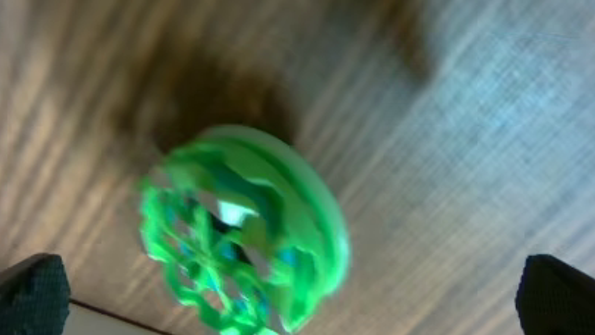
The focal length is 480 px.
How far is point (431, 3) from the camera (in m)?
0.109
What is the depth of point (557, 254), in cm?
15.1
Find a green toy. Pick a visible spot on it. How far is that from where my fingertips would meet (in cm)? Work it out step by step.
Where the fingertips would meet: pixel (284, 281), depth: about 9.5 cm
Green toy: pixel (246, 235), depth: about 9.8 cm
Forward = object depth - fingertip depth = 9.8 - 9.5 = 0.3 cm
Right of the fingertips: about -0.8 cm
Down from the fingertips: about -0.8 cm
Distance = sqrt(forward^2 + right^2 + down^2) = sqrt(0.3^2 + (-0.8)^2 + (-0.8)^2) = 1.2 cm
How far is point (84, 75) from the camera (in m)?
0.122
